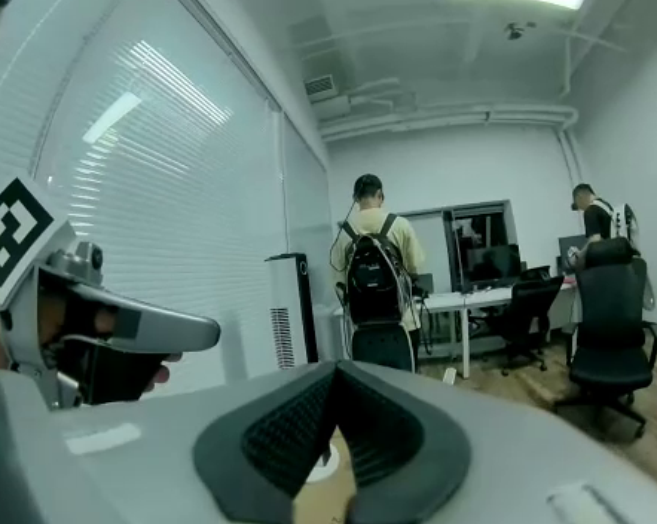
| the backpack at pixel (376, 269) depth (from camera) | 107.9 cm |
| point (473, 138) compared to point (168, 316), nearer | point (168, 316) |
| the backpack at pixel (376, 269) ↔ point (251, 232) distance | 64.0 cm |
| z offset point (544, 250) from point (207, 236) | 130.4 cm |
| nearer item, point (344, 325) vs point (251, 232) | point (251, 232) |
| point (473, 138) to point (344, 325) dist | 280.0 cm |
